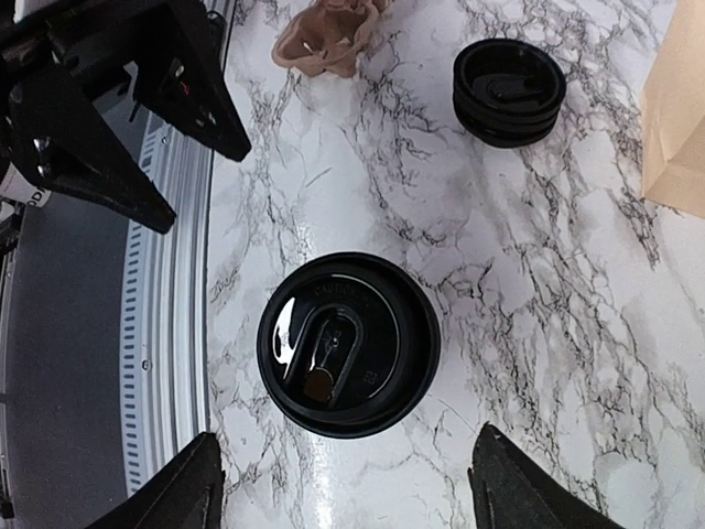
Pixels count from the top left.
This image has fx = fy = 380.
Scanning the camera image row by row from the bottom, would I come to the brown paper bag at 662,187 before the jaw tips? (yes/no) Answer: no
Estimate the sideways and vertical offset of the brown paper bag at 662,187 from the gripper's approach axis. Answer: 23.9 centimeters to the right, 4.5 centimeters up
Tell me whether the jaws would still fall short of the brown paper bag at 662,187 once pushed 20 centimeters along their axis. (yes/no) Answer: no
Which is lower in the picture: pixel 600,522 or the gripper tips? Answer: pixel 600,522
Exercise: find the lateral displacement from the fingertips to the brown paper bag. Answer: 23.9 centimeters to the right
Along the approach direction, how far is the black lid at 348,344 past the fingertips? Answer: roughly 6.9 centimeters
